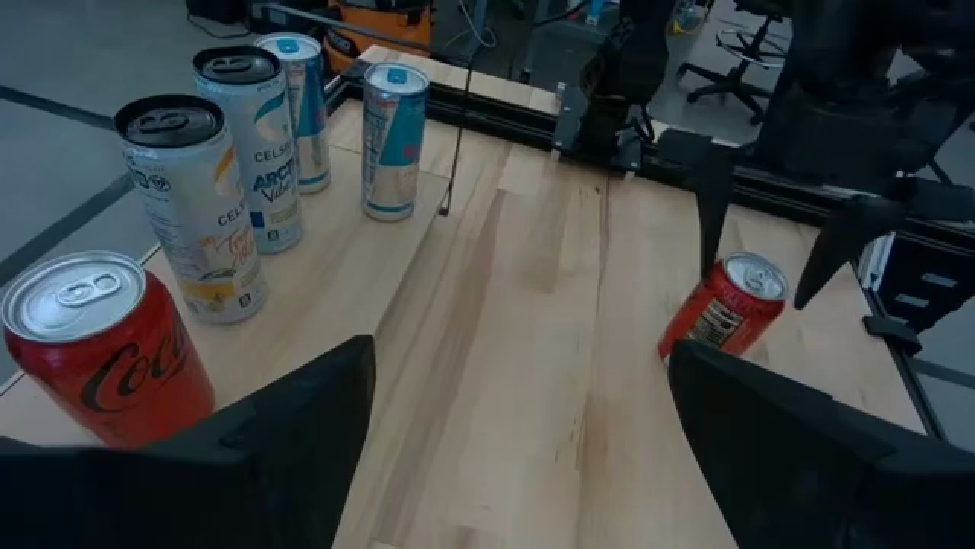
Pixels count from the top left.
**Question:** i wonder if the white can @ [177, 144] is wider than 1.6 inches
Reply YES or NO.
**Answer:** YES

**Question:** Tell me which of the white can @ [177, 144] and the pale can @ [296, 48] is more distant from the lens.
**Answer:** The pale can

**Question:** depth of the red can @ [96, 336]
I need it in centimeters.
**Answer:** 21.5 centimeters

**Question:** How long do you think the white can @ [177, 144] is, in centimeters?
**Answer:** 15.8 centimeters

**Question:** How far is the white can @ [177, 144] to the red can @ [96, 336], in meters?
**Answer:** 0.109 meters

